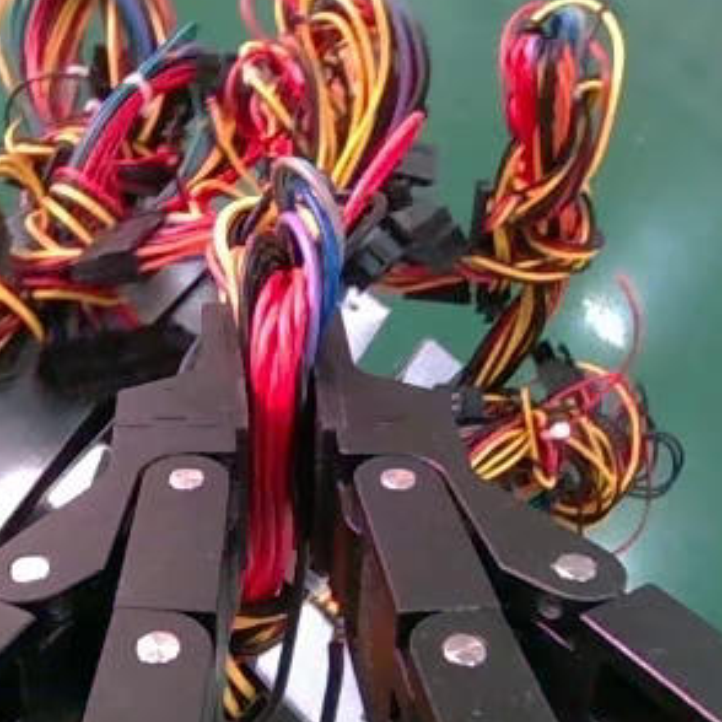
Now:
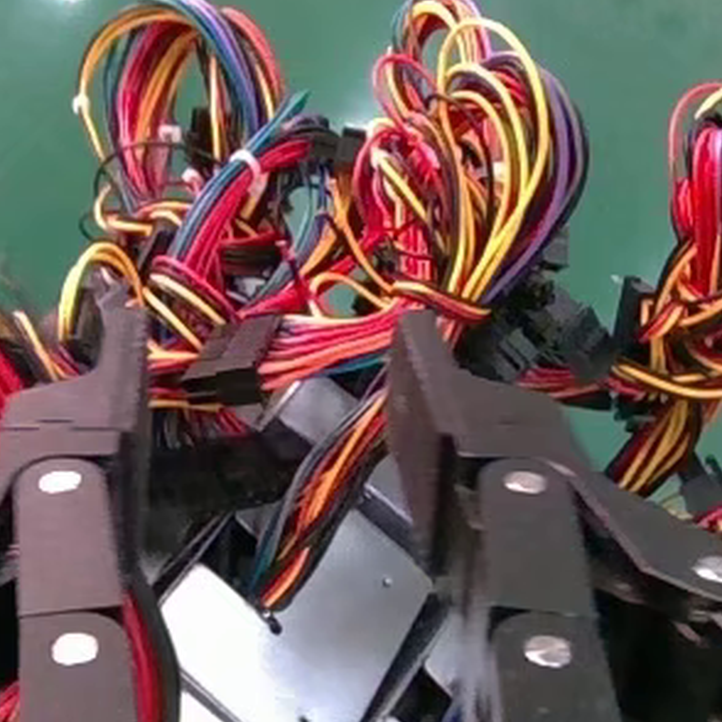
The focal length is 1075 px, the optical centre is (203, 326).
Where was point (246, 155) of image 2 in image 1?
[137, 79]
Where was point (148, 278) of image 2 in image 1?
[49, 189]
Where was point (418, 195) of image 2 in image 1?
[286, 107]
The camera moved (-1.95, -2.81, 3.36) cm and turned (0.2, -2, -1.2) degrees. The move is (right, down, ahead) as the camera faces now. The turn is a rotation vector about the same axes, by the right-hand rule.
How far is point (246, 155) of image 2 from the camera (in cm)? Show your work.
Same point in image 1: (137, 79)
Lens distortion: small
Corrected for the turn = (137, 79) rotated by (-0.2, 2, 1.2) degrees = (180, 82)
Disparity in y = 82 − 155 = -73 px
Pixels from centre = 82 − 326 = -244 px
Depth = (focal length × move down − pixels from centre × move ahead) ÷ disparity = (1075 × (-2.81) − (-244) × 3.36) ÷ (-73) = (-3020.75 − (-819.84)) ÷ (-73) = -2200.91 ÷ (-73) = 30.1 cm
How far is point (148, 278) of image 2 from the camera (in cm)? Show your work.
Same point in image 1: (49, 189)
Lens distortion: small
Corrected for the turn = (49, 189) rotated by (-0.2, 2, 1.2) degrees = (90, 191)
Disparity in y = 191 − 278 = -87 px
Pixels from centre = 191 − 326 = -135 px
Depth = (focal length × move down − pixels from centre × move ahead) ÷ disparity = (1075 × (-2.81) − (-135) × 3.36) ÷ (-87) = (-3020.75 − (-453.6)) ÷ (-87) = -2567.15 ÷ (-87) = 29.5 cm
